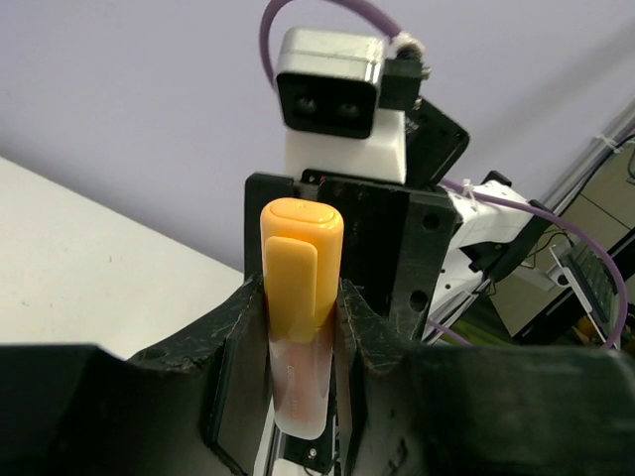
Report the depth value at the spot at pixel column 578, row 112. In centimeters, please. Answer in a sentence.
Seen from the camera, the spot at pixel column 578, row 112 lies at a depth of 62.6 centimeters.
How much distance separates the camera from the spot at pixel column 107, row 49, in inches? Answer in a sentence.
The depth of the spot at pixel column 107, row 49 is 25.1 inches.
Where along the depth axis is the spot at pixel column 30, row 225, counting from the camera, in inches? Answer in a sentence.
The depth of the spot at pixel column 30, row 225 is 24.0 inches.
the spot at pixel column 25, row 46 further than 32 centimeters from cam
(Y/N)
Y
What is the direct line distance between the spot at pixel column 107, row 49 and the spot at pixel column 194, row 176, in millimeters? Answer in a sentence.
The direct distance between the spot at pixel column 107, row 49 and the spot at pixel column 194, row 176 works out to 247 millimeters.
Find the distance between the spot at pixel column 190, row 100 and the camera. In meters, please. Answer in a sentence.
The distance from the camera to the spot at pixel column 190, row 100 is 0.670 meters.
